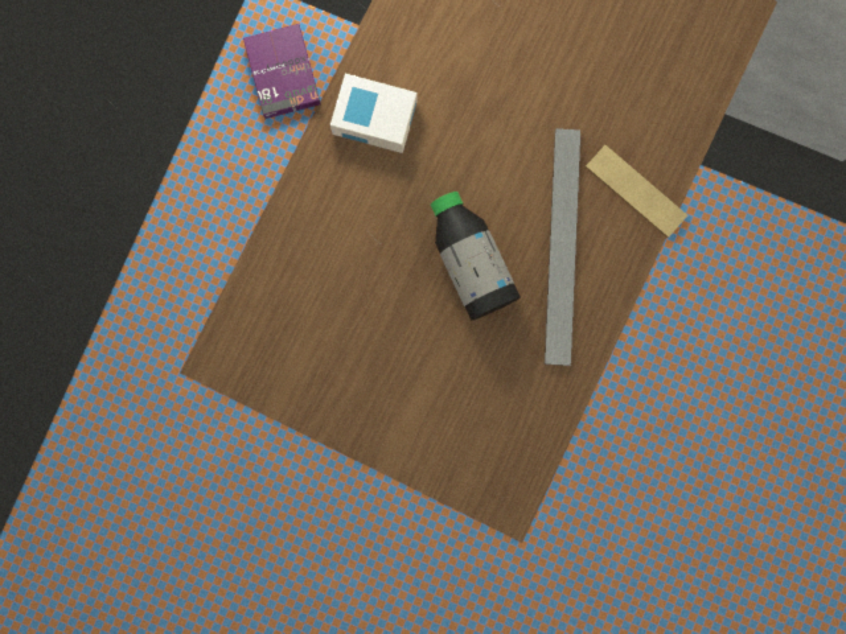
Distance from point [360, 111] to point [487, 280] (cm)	21.1
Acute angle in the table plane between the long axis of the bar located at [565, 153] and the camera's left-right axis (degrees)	87
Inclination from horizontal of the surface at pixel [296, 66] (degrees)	0
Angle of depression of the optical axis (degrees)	84
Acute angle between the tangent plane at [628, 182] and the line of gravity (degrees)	90
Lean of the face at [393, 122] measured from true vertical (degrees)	90
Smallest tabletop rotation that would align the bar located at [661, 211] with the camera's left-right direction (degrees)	42
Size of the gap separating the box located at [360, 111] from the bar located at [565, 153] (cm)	14.3
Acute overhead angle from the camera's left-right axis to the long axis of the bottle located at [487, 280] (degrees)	65
